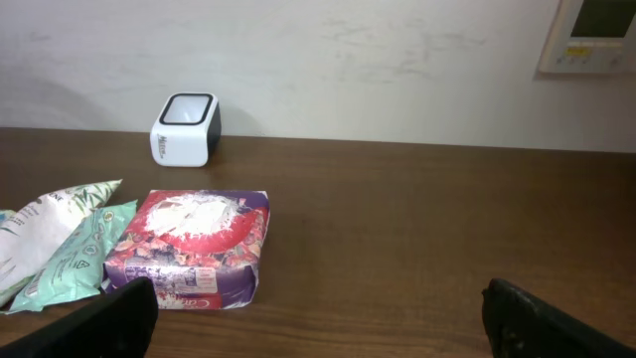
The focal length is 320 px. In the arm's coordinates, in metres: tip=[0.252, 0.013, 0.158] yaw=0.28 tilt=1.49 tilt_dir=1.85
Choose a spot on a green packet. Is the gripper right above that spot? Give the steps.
Green packet: pixel (67, 281)
Going straight down, the gripper lands: below the image
Error right in the image: about -0.211 m
Error up in the image: about 0.126 m
Image right, in the arm's axes = (cos(yaw), sin(yaw)) = (cos(0.28), sin(0.28)) = (0.961, 0.276)
Image up, in the arm's axes = (-sin(yaw), cos(yaw)) = (-0.276, 0.961)
Move = error right * image right + error up * image up = -0.211 * (0.961, 0.276) + 0.126 * (-0.276, 0.961) = (-0.238, 0.063) m
New position = tip + move = (0.252, 0.013) + (-0.238, 0.063) = (0.014, 0.076) m
Distance to move = sqrt((-0.238)^2 + 0.063^2) = 0.246 m
Lined up (within 0.02 m)? 0.246 >= 0.02, so no
